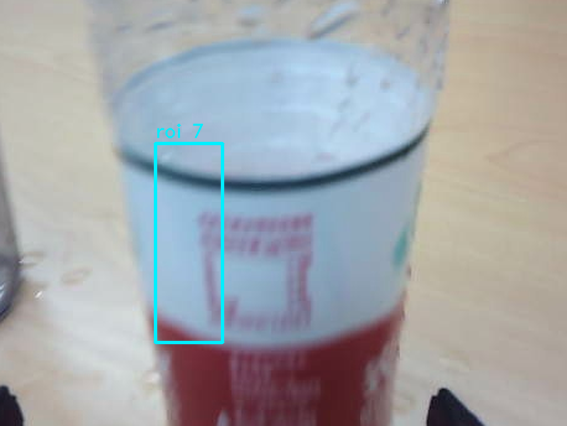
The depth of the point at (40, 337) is 23.0cm.
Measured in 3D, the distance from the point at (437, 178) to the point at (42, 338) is 22.2cm.
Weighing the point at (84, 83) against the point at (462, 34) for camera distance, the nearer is the point at (84, 83).
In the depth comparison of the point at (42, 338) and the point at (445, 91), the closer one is the point at (42, 338).
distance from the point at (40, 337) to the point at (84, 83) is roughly 27.0cm
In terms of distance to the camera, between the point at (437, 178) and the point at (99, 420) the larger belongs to the point at (437, 178).
